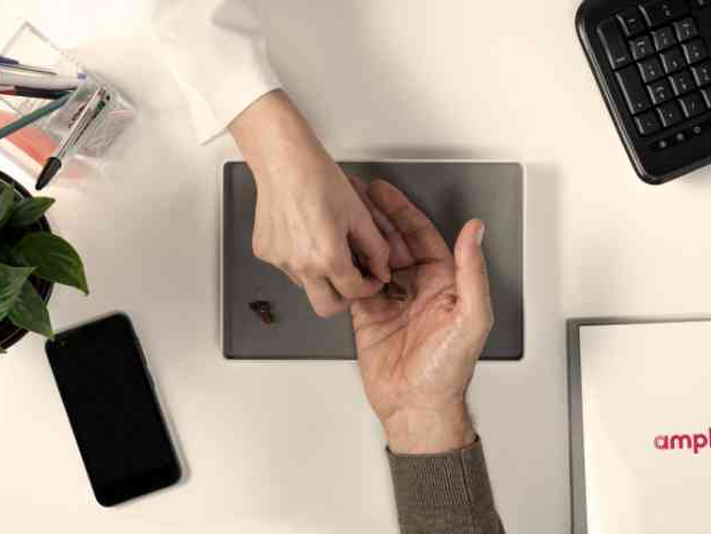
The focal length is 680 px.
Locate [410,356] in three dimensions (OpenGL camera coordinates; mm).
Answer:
(53, -87, -662)

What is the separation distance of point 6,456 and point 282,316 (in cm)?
30

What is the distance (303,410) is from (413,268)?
175mm

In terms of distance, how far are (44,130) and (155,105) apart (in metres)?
0.11

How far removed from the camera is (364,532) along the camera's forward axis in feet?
2.22

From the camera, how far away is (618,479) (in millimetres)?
637

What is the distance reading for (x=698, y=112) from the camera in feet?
2.02

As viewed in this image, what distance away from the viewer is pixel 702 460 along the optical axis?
638mm

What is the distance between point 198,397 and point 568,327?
1.20ft

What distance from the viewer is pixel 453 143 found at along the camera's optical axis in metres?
0.66

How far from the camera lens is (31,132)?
61 cm

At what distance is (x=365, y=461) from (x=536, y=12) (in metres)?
0.46

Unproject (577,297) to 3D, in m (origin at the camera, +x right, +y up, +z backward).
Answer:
(0.21, -0.03, -0.66)

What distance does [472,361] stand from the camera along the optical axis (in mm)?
617

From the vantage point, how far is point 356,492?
672 millimetres

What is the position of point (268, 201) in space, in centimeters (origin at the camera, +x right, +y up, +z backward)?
(-7, 6, -59)

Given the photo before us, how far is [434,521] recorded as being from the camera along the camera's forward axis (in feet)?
2.07

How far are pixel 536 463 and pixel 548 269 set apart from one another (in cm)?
19
